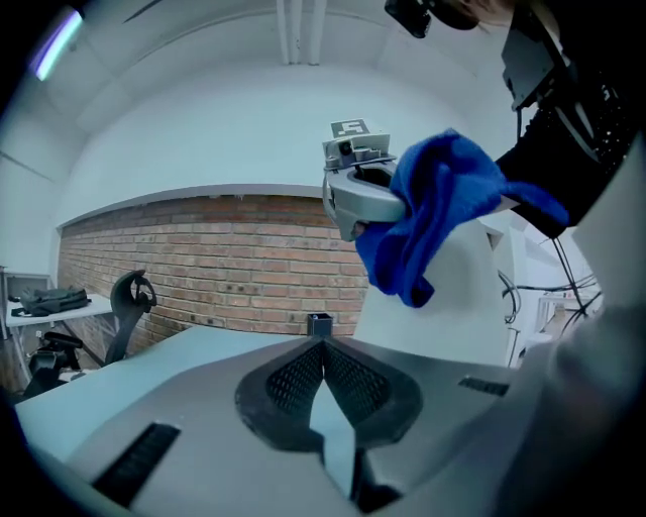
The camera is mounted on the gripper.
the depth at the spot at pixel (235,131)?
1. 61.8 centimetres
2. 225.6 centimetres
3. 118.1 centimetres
1
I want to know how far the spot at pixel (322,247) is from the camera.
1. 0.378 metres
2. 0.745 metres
2
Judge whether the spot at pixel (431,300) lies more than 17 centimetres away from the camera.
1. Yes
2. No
2
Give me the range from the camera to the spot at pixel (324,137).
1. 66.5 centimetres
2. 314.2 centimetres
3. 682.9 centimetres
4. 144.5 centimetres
1
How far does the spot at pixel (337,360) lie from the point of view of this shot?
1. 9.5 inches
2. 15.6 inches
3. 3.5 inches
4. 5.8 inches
3
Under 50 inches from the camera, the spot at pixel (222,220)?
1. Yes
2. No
1
